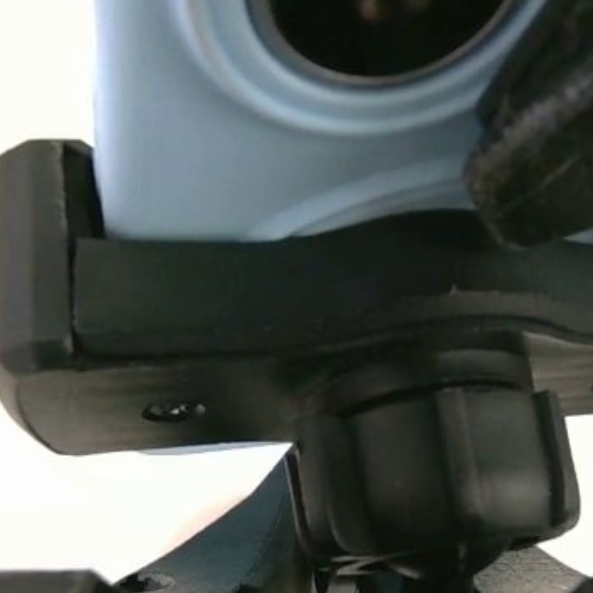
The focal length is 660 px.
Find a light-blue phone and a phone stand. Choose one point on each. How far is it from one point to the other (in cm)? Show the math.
Light-blue phone: pixel (331, 69), depth ≈ 5.3 cm
Phone stand: pixel (383, 304), depth ≈ 6.7 cm
Offset in the image plane ≈ 1.8 cm
Depth offset = 6.7 − 5.3 = 1.4 cm
Straight-line distance = √(offset in the image plane² + depth offset²) = √(1.8² + 1.4²) = 2.3 cm
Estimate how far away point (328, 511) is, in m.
0.073
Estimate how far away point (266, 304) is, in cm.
6.7
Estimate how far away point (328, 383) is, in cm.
7.5
